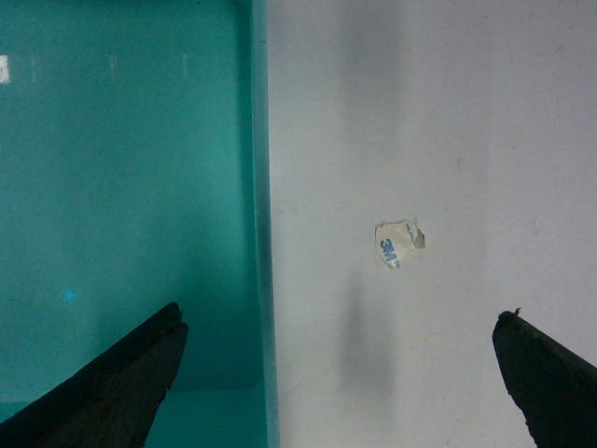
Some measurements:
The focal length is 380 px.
Tell me whether the turquoise bin sits left of the fingers.
Yes.
Give the along-axis distance from the fingertip plane to the turquoise bin.
~11.9 cm.
